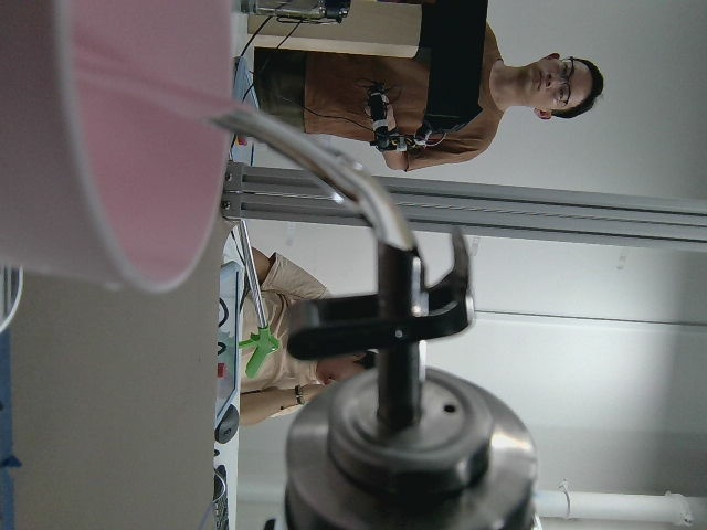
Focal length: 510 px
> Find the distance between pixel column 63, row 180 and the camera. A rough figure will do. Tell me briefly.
About 56 mm from the camera.
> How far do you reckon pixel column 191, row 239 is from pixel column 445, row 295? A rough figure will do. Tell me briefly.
I'd say 103 mm.
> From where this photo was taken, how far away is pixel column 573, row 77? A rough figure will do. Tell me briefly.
That's 1545 mm.
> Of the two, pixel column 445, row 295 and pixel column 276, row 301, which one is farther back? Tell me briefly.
Pixel column 276, row 301.
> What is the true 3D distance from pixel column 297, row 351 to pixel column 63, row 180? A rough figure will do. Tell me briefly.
Best guess: 127 mm.
